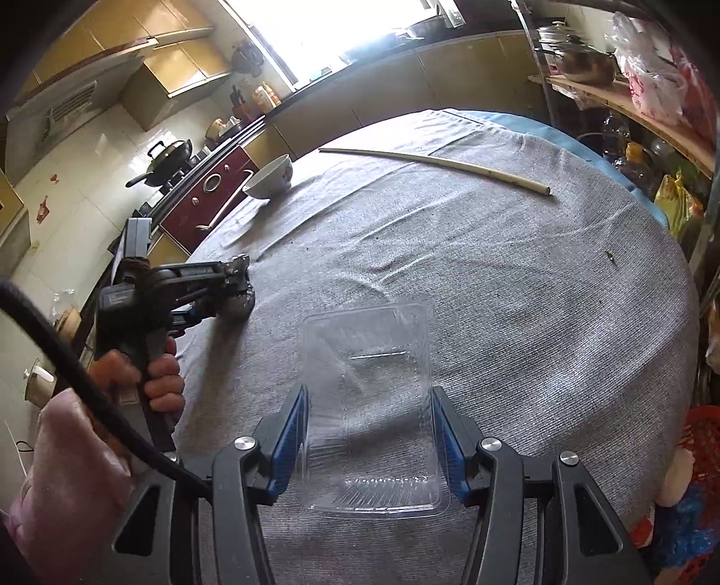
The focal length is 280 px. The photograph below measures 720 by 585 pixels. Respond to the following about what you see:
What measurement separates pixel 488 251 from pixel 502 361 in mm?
87

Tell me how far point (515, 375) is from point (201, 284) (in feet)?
0.84

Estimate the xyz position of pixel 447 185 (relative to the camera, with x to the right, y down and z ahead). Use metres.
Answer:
(0.085, -0.136, 0.254)

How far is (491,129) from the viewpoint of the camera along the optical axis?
0.28 metres

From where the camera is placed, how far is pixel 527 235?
0.17 m

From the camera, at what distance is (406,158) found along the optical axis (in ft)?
1.09

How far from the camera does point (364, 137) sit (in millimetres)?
479

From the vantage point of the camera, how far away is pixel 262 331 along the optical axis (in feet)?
0.86

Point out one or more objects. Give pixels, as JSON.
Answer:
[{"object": "clear tray", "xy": [367, 405]}]

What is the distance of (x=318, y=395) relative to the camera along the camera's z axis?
187 millimetres

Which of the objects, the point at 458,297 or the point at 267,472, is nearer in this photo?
the point at 267,472

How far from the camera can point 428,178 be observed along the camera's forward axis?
0.915 feet

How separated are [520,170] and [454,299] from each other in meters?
0.17

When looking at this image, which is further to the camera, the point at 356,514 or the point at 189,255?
the point at 189,255

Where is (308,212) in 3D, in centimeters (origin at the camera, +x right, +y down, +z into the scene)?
(-8.1, -15.1, 37.2)

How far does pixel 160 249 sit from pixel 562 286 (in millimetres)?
913

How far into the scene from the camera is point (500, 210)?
0.20 metres

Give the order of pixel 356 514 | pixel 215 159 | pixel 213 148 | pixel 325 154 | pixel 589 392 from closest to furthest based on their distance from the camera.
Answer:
pixel 589 392, pixel 356 514, pixel 325 154, pixel 215 159, pixel 213 148
